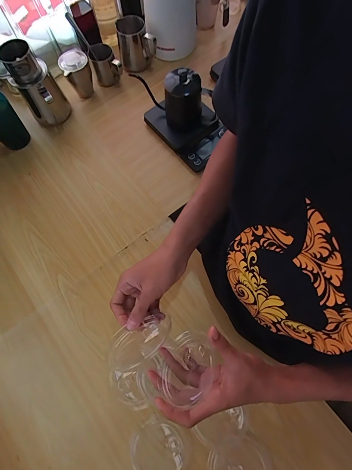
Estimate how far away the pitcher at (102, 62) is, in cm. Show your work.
Edge pixels: (97, 43), (113, 85)
True size ≈ 11.1 cm
Apparent size = √((113 − 97)² + (85 − 43)²) = 45 px
Focal length ≈ 270 px
Depth = focal length × true size ÷ apparent size = 270 × 11.1 ÷ 45 = 66.6 cm
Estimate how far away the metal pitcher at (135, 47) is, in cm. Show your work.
Edge pixels: (132, 14), (141, 72)
True size ≈ 14.2 cm
Apparent size = √((141 − 132)² + (72 − 14)²) = 59 px
Depth = focal length × true size ÷ apparent size = 270 × 14.2 ÷ 59 = 65.0 cm
